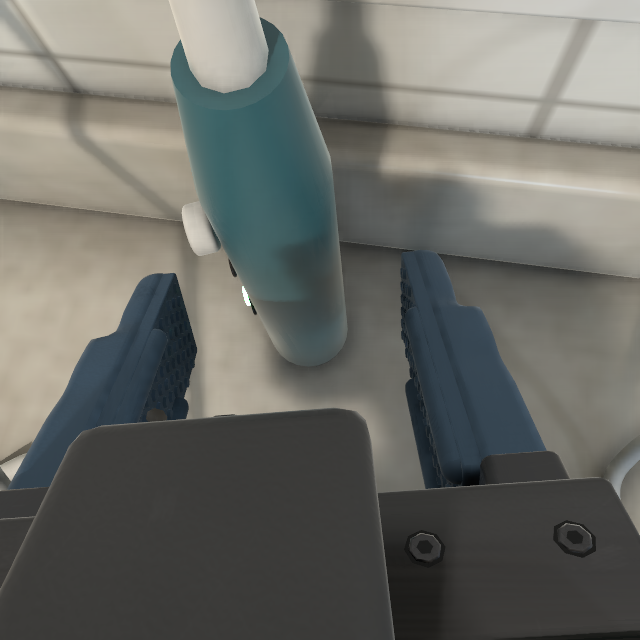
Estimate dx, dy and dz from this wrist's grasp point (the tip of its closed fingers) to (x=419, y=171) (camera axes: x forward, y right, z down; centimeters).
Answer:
(0.9, 3.8, -4.1)

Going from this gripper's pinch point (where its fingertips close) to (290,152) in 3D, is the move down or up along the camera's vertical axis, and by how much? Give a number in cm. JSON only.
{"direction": "up", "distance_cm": 2.3}

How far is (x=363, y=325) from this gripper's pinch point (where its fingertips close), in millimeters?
61

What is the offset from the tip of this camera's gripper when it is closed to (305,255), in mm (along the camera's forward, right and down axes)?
(-39, 5, -9)

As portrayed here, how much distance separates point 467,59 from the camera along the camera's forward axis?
143 millimetres

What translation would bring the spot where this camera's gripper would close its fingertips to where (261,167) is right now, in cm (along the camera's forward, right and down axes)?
(-6.8, -0.2, -2.0)

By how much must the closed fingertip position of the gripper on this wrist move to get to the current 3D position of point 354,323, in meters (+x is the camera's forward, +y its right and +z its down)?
(0.056, 0.021, 0.006)

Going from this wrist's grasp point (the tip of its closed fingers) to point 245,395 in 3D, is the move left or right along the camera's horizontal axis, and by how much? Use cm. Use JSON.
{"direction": "left", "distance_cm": 2.1}

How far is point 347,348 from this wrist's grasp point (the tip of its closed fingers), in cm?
5.8

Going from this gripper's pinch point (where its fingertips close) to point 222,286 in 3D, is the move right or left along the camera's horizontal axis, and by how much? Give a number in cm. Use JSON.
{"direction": "left", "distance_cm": 3.2}

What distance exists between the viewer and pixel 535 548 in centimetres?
6.4

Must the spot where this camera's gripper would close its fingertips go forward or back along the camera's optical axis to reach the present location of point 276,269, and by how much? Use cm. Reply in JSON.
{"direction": "back", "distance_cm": 3.7}

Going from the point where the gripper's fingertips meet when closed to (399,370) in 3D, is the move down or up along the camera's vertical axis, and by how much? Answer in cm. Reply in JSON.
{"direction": "down", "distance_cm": 2.4}

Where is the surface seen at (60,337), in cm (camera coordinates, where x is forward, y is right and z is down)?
(22.1, -10.5, 0.7)

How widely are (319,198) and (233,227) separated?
18 mm

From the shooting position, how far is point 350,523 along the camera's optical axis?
0.04 m

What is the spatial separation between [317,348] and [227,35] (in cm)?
12.5

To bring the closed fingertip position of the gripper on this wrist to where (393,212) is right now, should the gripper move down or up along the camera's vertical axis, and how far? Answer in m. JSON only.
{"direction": "up", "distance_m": 0.033}

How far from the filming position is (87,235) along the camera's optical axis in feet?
0.77
